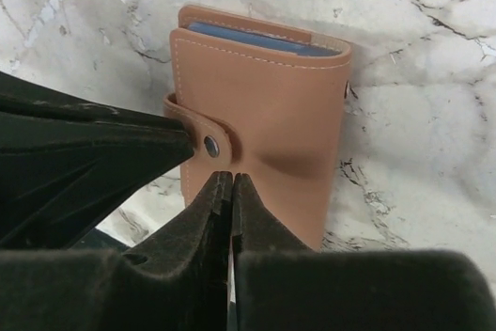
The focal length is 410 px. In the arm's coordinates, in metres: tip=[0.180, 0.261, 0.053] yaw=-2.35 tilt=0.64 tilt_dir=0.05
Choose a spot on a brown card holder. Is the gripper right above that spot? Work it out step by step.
Brown card holder: pixel (257, 101)
Spot straight below the gripper: (259, 156)
Offset right in the picture ≈ 0.000 m
Offset up in the picture ≈ 0.024 m
Picture right, in the arm's axes = (cos(yaw), sin(yaw)) = (cos(-2.35), sin(-2.35)) = (-0.703, -0.711)
Picture up, in the arm's axes = (-sin(yaw), cos(yaw)) = (0.711, -0.703)
Move = offset right * picture right + offset up * picture up = 0.000 * (-0.703, -0.711) + 0.024 * (0.711, -0.703) = (0.017, -0.017) m
Goal = tip + move = (0.180, 0.261) + (0.017, -0.017) = (0.197, 0.244) m
Length of the move = sqrt(0.017^2 + (-0.017)^2) = 0.024 m
Lined up (within 0.02 m)? 0.024 >= 0.02, so no
